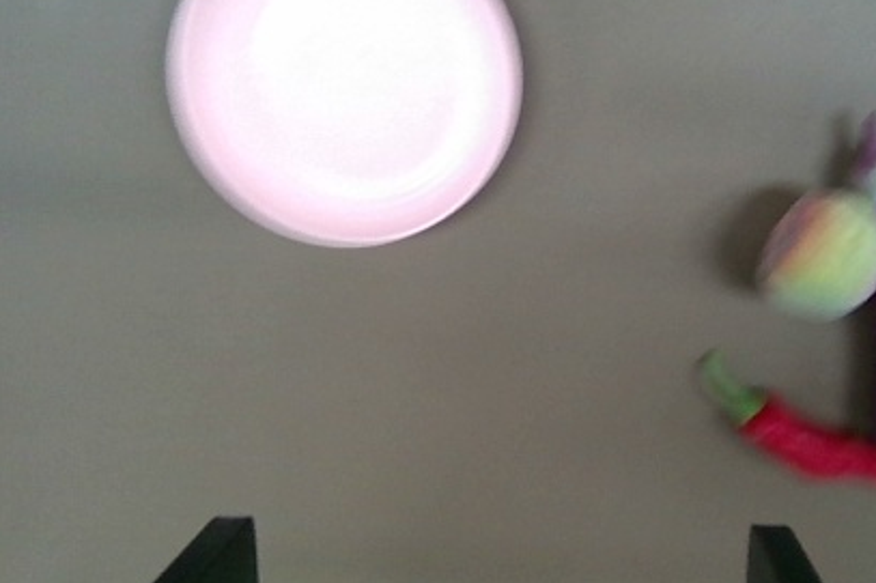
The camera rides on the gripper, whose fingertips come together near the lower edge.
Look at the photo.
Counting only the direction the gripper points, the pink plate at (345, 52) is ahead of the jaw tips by 35.5 cm.
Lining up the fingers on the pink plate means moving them 11.8 cm to the left and 15.5 cm up.
